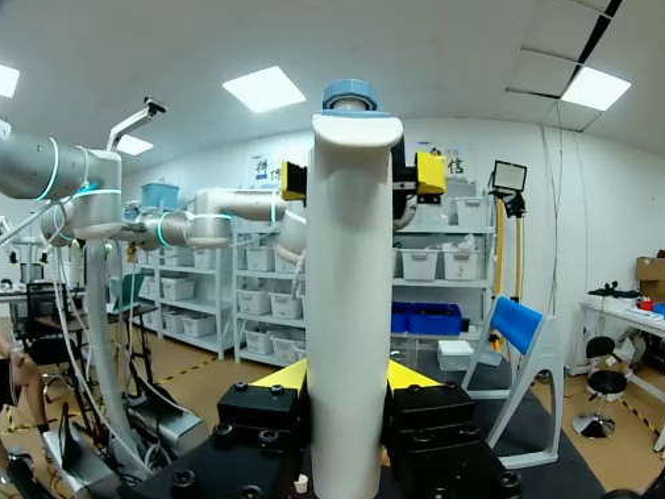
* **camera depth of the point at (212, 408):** 1643 millimetres
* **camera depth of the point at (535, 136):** 2223 millimetres
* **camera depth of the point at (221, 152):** 3492 millimetres
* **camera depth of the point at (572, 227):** 2065 millimetres
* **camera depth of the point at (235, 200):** 815 millimetres
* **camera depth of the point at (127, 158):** 3554 millimetres
